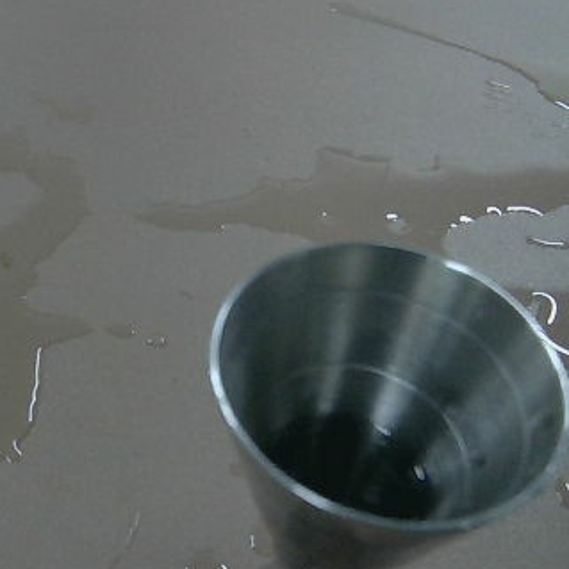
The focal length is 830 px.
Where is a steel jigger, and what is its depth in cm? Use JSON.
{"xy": [391, 405], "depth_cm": 13.7}
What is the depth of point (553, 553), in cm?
21.9
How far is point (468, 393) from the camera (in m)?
0.13
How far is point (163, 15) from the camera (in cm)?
39.9
